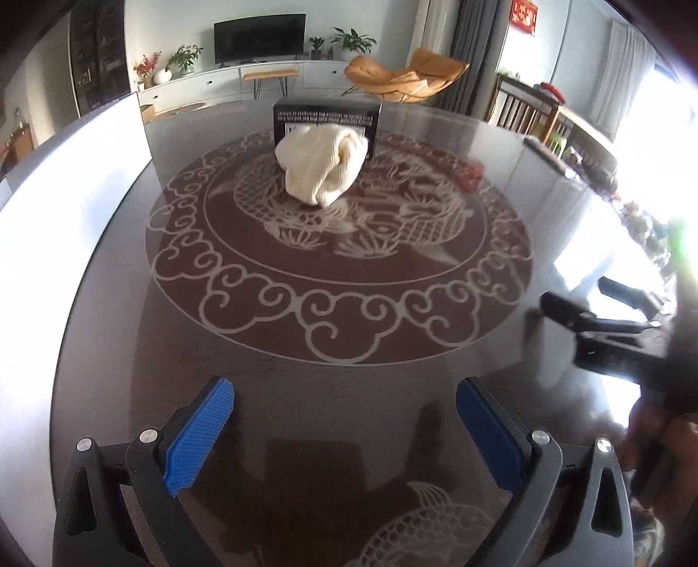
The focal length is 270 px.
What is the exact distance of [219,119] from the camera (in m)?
0.317

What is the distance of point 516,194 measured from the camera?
25.2 centimetres

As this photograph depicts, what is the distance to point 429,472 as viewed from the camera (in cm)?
9.6

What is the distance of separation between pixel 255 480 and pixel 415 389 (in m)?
0.083

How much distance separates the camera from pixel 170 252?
15.4 cm

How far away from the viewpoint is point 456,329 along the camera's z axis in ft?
0.457

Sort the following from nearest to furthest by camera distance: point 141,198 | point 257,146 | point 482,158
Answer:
point 141,198 → point 257,146 → point 482,158

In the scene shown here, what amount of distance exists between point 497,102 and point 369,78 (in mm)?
1206

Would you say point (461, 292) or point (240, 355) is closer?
point (240, 355)

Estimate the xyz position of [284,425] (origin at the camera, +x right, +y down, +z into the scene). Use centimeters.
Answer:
(-2.5, 5.3, 10.5)

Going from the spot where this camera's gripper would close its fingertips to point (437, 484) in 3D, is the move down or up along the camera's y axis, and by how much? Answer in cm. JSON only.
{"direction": "down", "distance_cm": 4.6}

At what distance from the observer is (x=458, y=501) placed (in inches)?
3.44

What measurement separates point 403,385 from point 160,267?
163mm

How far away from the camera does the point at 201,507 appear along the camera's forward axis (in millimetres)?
78

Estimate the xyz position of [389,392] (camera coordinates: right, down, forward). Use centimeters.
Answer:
(2.1, 4.2, 11.7)

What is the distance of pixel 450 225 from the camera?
0.193 metres

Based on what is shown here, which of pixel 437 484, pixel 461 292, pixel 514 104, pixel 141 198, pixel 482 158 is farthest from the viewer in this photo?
pixel 514 104

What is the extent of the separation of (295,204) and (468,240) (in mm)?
134

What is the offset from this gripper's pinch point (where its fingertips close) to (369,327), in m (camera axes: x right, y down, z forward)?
(0.014, -0.022, 0.006)

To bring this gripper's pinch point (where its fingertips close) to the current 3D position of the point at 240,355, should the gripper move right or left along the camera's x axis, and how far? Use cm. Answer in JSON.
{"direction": "left", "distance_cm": 4.9}

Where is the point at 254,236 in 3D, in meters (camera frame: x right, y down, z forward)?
(-0.059, -0.043, 0.167)

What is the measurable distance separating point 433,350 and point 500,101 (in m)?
2.643

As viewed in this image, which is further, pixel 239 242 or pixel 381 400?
pixel 239 242

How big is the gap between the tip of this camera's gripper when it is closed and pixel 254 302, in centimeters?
5.9

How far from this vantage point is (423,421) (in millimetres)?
110

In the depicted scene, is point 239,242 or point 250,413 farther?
point 239,242
